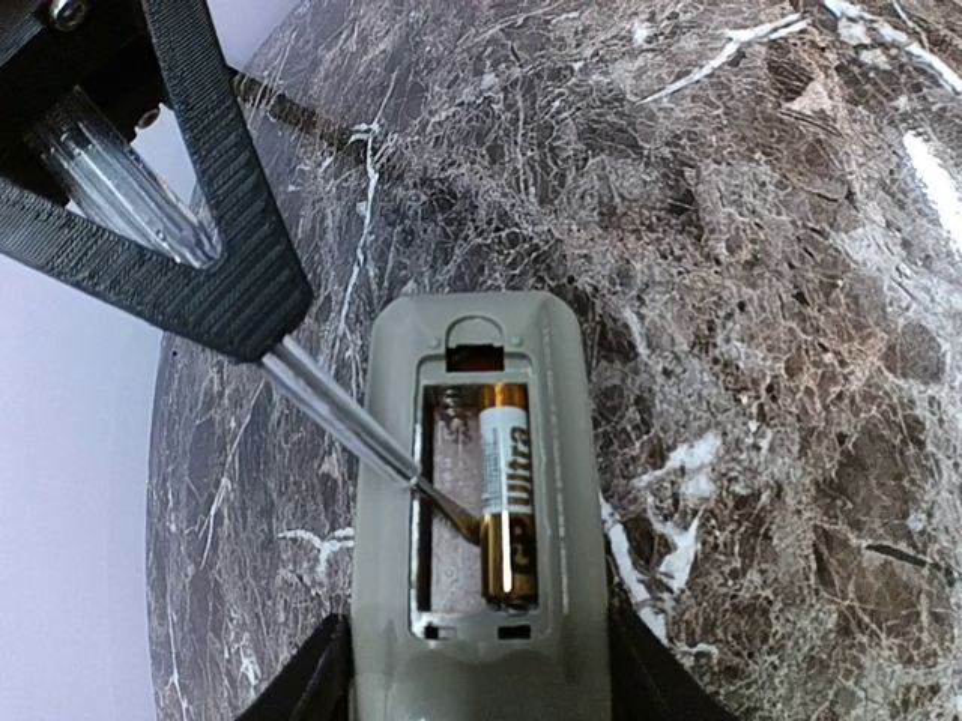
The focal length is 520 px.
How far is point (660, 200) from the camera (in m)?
0.154
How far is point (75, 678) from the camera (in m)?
0.339
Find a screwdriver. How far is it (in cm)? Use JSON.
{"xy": [101, 173], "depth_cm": 6.8}
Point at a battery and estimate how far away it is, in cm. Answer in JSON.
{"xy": [508, 549], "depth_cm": 8.5}
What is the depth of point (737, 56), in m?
0.141
